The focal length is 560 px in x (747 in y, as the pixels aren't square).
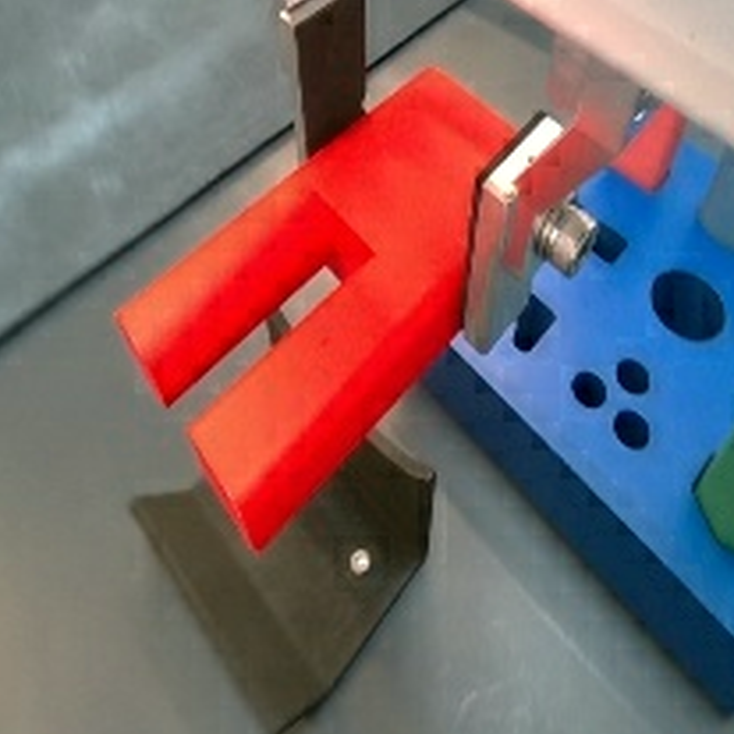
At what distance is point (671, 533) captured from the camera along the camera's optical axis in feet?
0.856

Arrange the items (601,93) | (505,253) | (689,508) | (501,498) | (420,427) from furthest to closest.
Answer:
(420,427) → (501,498) → (689,508) → (505,253) → (601,93)

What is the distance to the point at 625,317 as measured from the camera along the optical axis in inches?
12.59

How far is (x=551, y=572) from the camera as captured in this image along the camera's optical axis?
0.305 metres

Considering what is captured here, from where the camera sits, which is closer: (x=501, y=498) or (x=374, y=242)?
(x=374, y=242)

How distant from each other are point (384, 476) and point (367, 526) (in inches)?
1.49

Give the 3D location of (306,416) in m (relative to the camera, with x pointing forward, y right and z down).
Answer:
(0.115, -0.012, 0.008)

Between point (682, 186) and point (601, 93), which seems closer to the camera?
point (601, 93)

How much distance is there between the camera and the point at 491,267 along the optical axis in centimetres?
11.6

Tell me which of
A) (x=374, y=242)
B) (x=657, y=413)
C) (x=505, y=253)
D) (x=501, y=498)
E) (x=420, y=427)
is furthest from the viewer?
(x=420, y=427)

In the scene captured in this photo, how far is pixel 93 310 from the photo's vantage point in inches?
15.78

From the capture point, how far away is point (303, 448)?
4.49 inches

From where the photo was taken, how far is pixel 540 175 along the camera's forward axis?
0.106m

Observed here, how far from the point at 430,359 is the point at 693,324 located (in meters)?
0.288

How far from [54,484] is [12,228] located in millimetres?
148

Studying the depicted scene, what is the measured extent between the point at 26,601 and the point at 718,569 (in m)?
0.354

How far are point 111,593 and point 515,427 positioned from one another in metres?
0.232

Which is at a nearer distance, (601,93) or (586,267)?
(601,93)

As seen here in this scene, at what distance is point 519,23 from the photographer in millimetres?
559

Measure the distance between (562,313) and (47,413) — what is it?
328 millimetres

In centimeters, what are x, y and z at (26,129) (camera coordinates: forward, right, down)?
(39.3, -24.3, -12.8)

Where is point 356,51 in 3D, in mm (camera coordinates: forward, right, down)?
(146, -3, -64)

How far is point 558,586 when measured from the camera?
0.302 m
